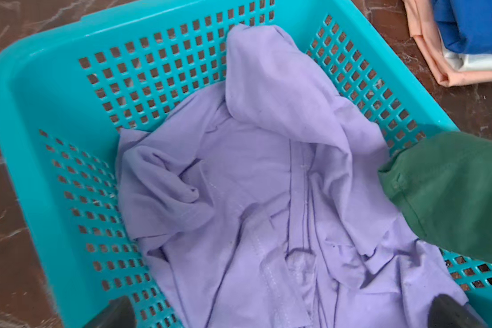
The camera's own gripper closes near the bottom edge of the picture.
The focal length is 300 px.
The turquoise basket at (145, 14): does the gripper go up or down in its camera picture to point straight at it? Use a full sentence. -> In the camera picture, the vertical way to aim at the turquoise basket at (145, 14) is up.
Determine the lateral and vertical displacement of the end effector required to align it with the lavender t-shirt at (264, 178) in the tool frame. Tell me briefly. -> Shift 1.5 cm to the left and 7.2 cm down.
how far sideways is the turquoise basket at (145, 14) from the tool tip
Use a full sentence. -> The lateral shift required before the jaws line up with the turquoise basket at (145, 14) is 9.5 cm to the left.
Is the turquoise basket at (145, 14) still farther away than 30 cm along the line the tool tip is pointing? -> No.
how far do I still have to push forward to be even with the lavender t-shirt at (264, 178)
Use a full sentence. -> The lavender t-shirt at (264, 178) lies ahead of the gripper tips, along the gripper axis, by 18.7 cm.
